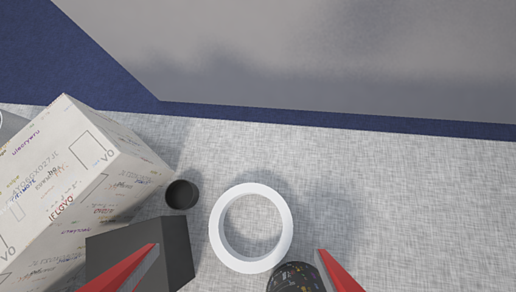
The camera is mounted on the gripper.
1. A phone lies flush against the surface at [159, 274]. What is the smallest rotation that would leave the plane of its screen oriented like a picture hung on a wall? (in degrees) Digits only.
90
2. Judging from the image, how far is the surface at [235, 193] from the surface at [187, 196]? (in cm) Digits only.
7.2
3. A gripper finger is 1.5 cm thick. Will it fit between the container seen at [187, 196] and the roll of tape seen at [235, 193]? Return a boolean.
true
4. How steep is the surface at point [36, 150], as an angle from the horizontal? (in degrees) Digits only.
0
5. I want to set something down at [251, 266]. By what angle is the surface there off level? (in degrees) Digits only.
0
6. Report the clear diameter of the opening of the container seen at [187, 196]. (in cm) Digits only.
3.7
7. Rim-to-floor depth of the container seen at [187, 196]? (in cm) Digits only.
1.5
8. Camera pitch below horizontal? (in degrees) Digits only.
72
